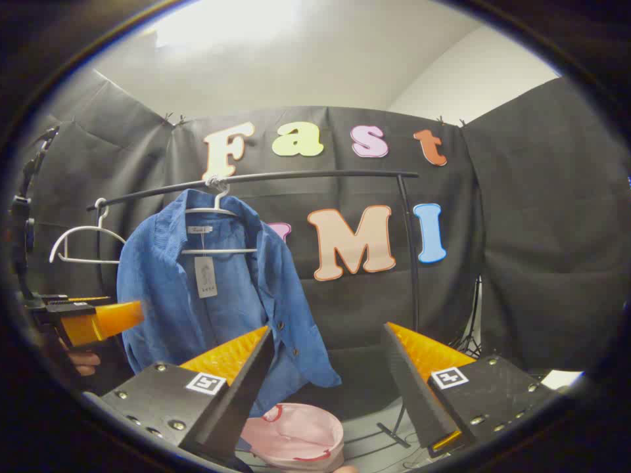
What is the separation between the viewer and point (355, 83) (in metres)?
1.682

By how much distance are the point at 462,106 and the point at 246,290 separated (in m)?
1.715

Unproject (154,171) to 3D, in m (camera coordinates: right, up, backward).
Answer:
(-0.735, 0.340, -0.699)

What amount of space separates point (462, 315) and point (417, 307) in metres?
0.722

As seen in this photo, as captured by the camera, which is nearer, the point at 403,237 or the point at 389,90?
the point at 403,237

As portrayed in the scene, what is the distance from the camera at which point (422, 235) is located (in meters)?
0.846

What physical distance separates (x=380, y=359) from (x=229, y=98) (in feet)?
8.578

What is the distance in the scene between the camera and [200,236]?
385 millimetres

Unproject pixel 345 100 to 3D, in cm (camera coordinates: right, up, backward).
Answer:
(32.8, 181.2, -196.7)

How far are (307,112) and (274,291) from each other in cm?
101.6

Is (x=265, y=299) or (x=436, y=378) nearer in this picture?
(x=436, y=378)

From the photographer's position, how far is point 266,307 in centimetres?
45.2

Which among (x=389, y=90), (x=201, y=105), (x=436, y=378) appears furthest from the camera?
(x=389, y=90)

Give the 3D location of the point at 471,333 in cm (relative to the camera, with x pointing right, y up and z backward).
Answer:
(97.7, -68.9, -91.3)

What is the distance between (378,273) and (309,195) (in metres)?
0.459

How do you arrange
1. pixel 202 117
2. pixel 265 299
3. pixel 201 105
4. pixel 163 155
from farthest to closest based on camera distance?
pixel 201 105 → pixel 202 117 → pixel 163 155 → pixel 265 299

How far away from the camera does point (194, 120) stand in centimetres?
85.7

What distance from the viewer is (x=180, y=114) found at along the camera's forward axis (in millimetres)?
780

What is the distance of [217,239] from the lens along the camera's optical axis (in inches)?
16.51

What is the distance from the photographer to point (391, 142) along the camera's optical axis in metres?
0.931

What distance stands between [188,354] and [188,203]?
340mm

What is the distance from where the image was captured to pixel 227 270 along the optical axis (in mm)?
425

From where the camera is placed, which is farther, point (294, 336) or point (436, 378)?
point (294, 336)
